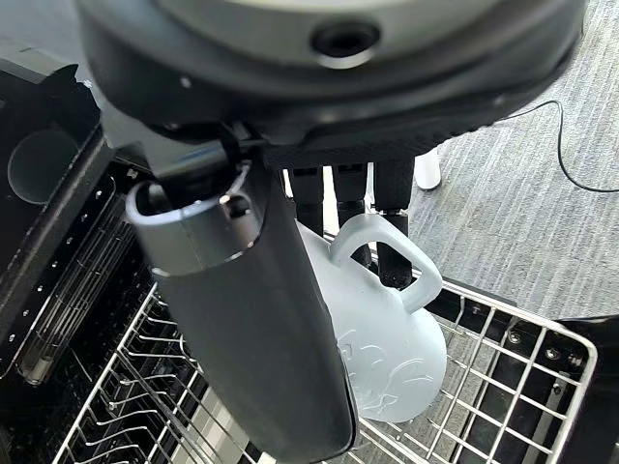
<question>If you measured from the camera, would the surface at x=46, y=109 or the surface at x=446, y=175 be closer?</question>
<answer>surface at x=46, y=109</answer>
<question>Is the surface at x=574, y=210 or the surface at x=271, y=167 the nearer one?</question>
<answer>surface at x=271, y=167</answer>
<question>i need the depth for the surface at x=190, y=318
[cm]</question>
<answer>7.2</answer>
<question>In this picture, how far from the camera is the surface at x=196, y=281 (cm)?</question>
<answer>6.6</answer>
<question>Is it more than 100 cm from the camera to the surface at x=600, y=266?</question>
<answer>no</answer>
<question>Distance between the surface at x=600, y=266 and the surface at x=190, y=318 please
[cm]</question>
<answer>76.7</answer>
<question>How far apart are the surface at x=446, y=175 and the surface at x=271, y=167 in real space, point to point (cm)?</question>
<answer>80.6</answer>
